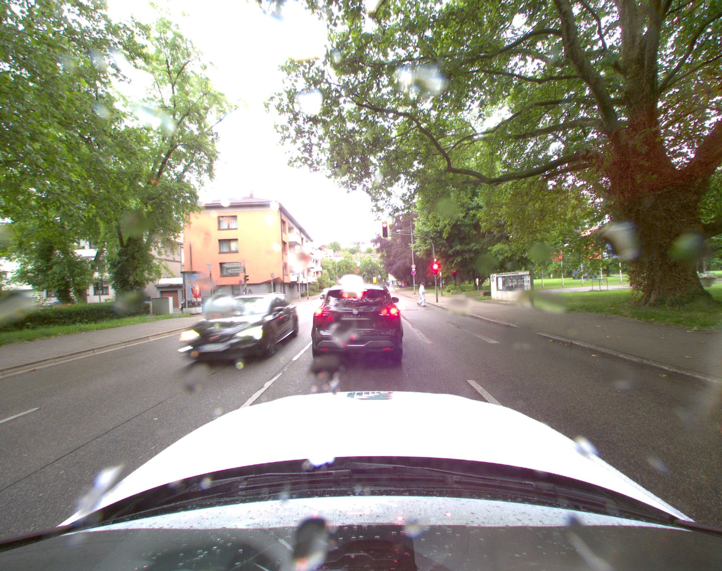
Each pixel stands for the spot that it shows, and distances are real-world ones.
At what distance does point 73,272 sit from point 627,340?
27.4 meters

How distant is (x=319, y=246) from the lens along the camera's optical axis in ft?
232

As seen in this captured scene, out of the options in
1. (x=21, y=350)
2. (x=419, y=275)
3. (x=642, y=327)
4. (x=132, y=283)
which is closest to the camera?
(x=642, y=327)

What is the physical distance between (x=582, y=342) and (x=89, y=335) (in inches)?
623

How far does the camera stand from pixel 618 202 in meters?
8.85

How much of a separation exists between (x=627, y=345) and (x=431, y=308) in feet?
40.3

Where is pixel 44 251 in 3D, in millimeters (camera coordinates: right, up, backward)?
(-20134, 2108, -18322)

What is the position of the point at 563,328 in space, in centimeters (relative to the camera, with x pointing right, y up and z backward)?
(591, -125, -811)

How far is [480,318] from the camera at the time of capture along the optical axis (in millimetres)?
12440

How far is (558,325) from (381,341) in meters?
6.77

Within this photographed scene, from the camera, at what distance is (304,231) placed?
51.6 meters

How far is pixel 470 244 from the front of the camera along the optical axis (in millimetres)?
32563

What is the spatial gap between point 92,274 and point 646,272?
1193 inches

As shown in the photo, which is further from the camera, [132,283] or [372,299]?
[132,283]

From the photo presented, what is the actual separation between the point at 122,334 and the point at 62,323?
5.86 metres

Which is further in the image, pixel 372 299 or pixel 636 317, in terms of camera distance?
pixel 636 317

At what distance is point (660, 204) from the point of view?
9105 millimetres

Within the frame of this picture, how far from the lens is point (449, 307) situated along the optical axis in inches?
693

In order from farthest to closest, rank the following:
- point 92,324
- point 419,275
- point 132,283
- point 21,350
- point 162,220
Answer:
point 419,275, point 132,283, point 162,220, point 92,324, point 21,350

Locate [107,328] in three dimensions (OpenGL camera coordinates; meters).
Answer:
(-10.97, -1.85, -12.45)

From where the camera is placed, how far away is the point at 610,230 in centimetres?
890

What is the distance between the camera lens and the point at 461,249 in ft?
104

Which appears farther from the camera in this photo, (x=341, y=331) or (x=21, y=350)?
(x=21, y=350)
